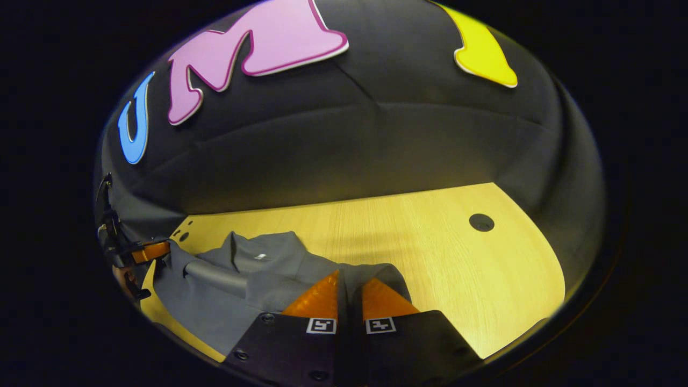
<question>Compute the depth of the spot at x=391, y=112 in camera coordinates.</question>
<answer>22.4 centimeters</answer>
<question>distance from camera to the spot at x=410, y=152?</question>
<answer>28.5 centimeters</answer>
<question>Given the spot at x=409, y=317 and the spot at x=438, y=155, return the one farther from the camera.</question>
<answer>the spot at x=438, y=155</answer>
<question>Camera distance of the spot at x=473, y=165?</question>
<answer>29.9 centimeters</answer>
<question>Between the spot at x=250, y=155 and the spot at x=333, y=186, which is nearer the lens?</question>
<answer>the spot at x=250, y=155</answer>
